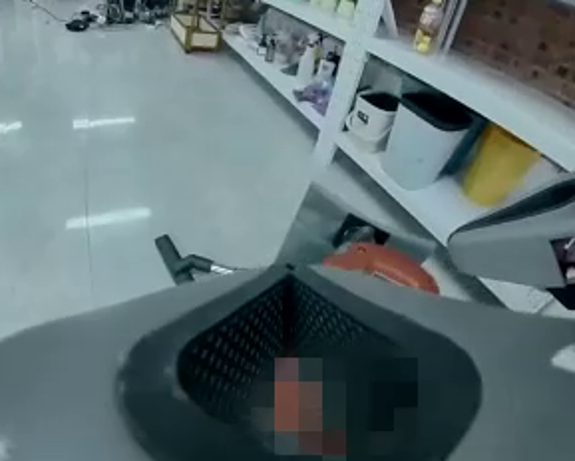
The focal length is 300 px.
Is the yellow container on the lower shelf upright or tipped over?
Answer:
The yellow container is standing upright.
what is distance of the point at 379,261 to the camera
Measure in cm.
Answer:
The depth is 45.8 cm.
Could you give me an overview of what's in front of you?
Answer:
I see an indoor space with a shiny pale floor and white shelving along the right side, holding bins, bottles and other items. Close to me is a grey surface around a dark mesh-sided opening, with an orange object just beyond it. Some dark clutter sits on the floor in the far background.
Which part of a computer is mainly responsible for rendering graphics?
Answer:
The GPU
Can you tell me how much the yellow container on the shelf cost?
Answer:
No, I can't tell its price.
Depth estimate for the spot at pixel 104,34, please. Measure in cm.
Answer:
Somewhere near 192.8 cm.
